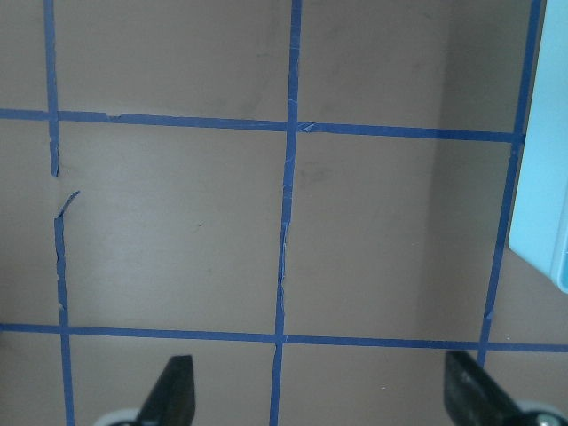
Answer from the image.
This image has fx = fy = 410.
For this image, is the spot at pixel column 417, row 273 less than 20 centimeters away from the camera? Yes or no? no
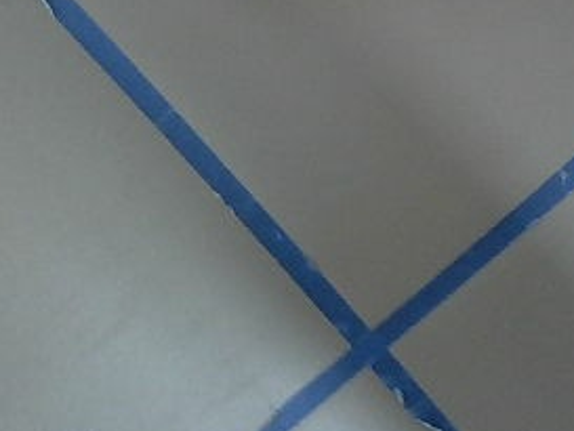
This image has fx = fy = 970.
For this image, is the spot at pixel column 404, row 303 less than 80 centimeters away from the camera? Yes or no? yes
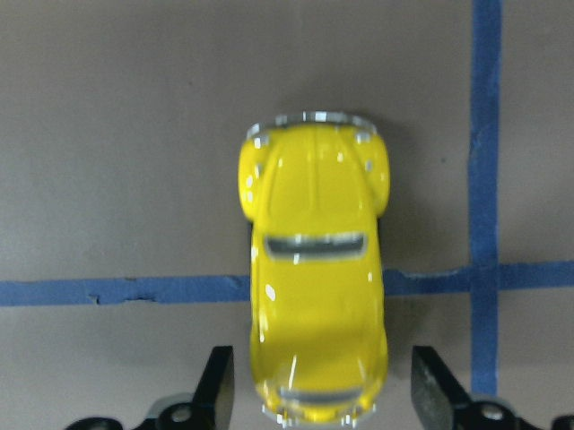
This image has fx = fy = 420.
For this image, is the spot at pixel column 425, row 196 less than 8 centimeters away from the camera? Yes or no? no
